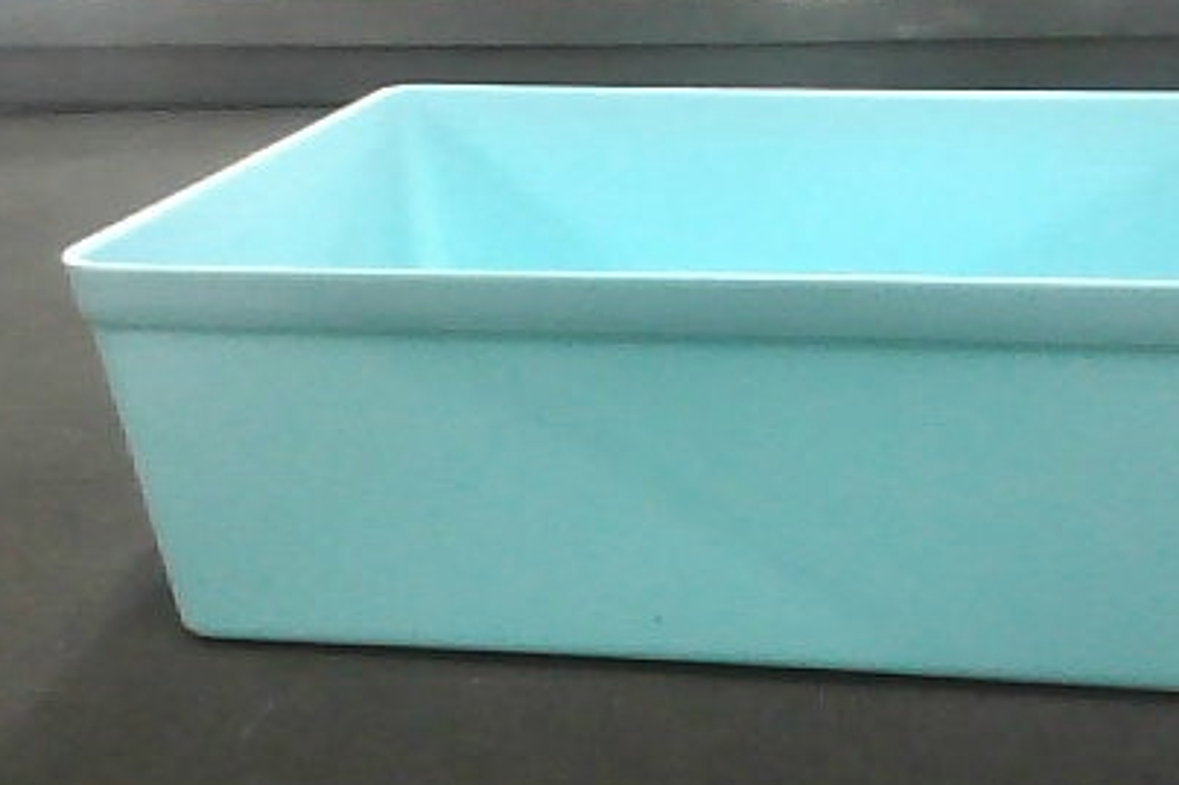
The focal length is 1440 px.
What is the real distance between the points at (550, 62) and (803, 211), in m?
0.60
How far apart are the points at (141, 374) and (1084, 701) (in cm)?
23.0
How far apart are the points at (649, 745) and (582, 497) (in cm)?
5.9
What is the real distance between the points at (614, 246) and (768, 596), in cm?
24.1
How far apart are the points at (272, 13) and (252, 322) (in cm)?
83.5
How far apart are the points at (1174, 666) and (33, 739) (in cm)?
26.2
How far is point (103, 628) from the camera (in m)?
0.38
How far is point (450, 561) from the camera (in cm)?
34.3
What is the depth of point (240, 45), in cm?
107.1
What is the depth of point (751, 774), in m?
0.32
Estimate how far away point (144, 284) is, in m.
0.32
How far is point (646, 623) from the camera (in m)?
0.34
